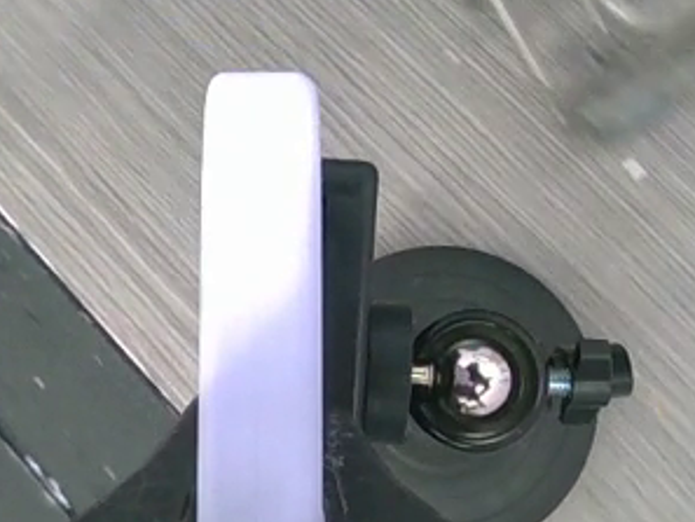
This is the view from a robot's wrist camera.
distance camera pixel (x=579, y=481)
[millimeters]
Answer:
341 mm
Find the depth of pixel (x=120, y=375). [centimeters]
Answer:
36.1 cm
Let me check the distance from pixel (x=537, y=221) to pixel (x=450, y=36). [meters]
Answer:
0.079 m
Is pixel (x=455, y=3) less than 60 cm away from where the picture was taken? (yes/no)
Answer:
yes
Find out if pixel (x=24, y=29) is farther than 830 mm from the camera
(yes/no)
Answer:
no
